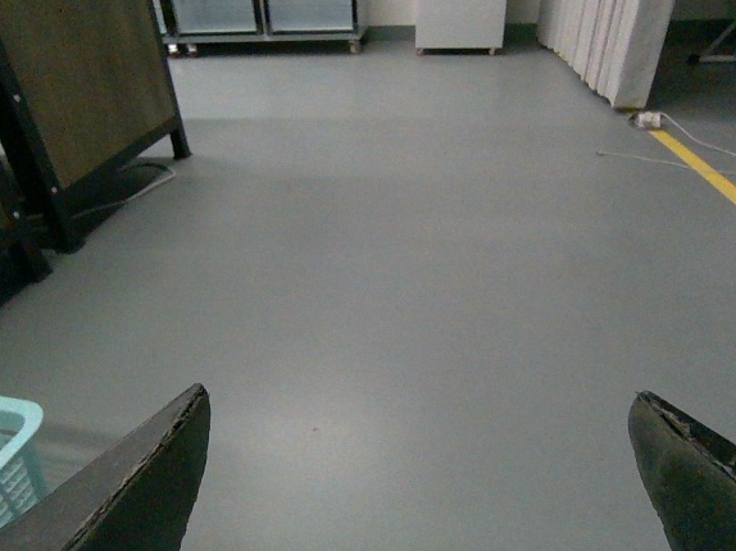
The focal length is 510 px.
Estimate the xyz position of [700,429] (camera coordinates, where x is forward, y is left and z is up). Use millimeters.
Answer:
(82, -55, -26)

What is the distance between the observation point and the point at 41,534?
0.204ft

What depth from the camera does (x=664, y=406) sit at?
8.9 centimetres

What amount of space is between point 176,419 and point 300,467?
676 mm

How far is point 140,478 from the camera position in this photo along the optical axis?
0.073 metres

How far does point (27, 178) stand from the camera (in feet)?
3.735

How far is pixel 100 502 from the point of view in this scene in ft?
0.219

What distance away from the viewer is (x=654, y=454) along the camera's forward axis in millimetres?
89

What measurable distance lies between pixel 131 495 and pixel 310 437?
0.716 metres

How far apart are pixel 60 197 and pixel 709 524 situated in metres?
1.358

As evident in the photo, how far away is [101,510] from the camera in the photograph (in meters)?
0.066

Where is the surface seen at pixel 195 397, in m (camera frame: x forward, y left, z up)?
(0.091, 0.031, -0.022)

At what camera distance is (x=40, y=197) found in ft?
3.809
